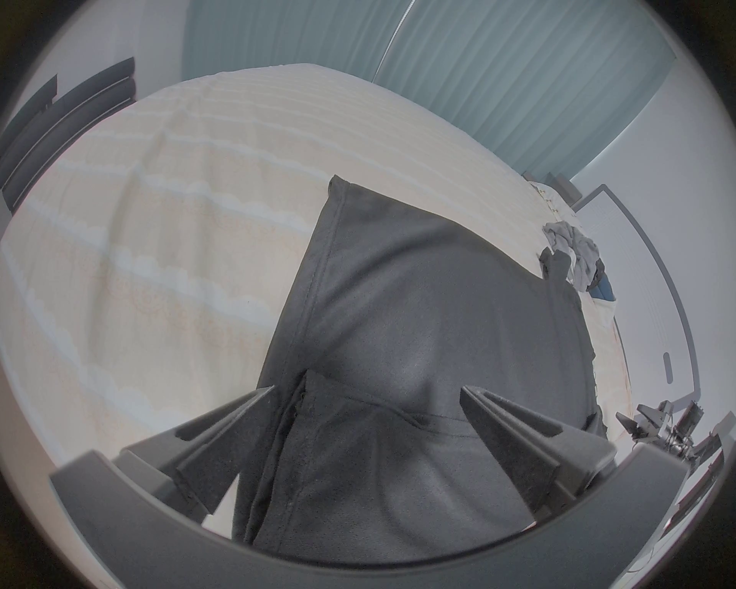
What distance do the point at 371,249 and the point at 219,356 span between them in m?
0.125

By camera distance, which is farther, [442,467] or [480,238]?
[480,238]

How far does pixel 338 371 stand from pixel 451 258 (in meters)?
0.148

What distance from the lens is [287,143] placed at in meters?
0.187

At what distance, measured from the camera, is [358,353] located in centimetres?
11.5

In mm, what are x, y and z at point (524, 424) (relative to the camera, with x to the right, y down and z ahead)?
(55, 45, 49)

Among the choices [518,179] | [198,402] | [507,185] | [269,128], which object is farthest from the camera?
[518,179]

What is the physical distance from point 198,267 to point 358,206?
0.134 m

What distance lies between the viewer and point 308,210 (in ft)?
0.505

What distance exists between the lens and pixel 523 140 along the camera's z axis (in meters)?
0.994

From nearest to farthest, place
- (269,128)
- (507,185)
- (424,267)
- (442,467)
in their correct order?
(442,467)
(424,267)
(269,128)
(507,185)

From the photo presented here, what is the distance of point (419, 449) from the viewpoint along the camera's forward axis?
0.099 meters

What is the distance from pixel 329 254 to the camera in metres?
0.137

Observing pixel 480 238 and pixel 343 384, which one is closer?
pixel 343 384

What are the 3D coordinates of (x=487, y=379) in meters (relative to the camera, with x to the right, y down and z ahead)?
(0.102, 0.072, 0.144)

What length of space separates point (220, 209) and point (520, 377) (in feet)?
1.000

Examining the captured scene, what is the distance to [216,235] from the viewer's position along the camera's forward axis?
0.376 ft

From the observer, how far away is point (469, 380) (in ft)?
0.447

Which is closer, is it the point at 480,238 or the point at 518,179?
the point at 480,238

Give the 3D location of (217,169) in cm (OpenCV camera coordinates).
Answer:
(-13.7, -11.5, 13.6)

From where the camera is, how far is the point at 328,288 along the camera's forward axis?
126 millimetres

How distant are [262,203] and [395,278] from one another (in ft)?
0.402

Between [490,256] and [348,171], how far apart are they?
0.197 m
